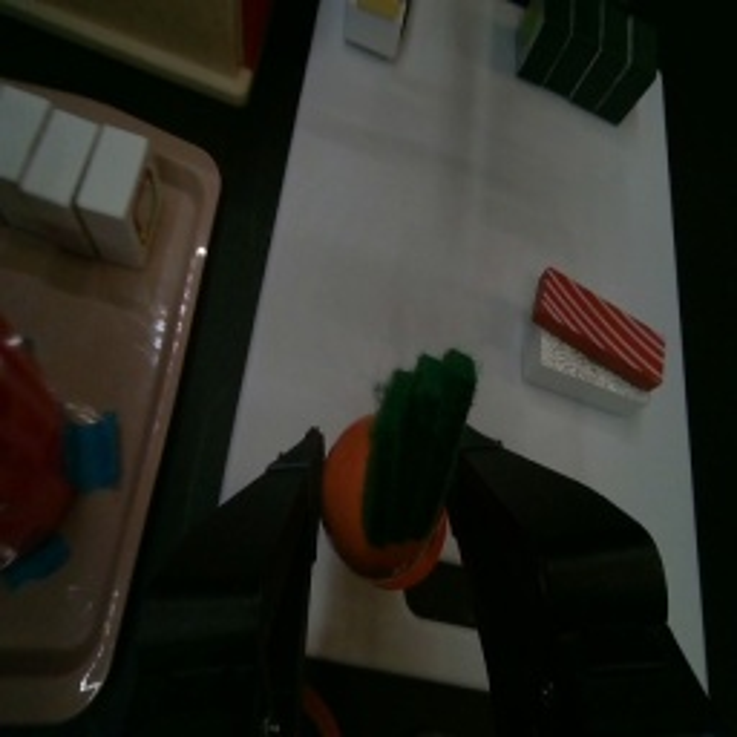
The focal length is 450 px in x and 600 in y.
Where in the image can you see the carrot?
(384, 496)

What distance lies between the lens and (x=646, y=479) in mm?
269

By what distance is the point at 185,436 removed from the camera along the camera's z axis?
0.739 ft

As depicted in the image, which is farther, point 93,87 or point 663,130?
point 663,130

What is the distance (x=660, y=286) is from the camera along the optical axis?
30.4 centimetres

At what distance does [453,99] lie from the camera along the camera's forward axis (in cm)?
30.2

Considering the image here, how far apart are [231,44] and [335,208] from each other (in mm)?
88

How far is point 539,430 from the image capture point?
26.2cm

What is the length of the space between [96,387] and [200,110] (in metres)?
0.134

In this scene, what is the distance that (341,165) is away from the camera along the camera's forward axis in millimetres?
274

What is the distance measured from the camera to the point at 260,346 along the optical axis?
240mm

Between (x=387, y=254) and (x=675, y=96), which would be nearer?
(x=387, y=254)

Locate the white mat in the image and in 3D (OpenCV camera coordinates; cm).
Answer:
(436, 260), at (4.0, -5.1, 27.3)

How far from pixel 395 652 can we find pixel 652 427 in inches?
7.43

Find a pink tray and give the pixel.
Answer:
[179, 318]

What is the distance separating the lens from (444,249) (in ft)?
0.904

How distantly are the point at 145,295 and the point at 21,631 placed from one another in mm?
126

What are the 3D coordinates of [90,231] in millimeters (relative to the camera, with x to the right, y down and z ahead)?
(-135, -51, 216)

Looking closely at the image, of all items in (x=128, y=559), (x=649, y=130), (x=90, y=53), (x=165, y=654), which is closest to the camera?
(x=165, y=654)

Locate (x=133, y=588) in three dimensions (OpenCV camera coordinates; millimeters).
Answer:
(-109, 75, 206)
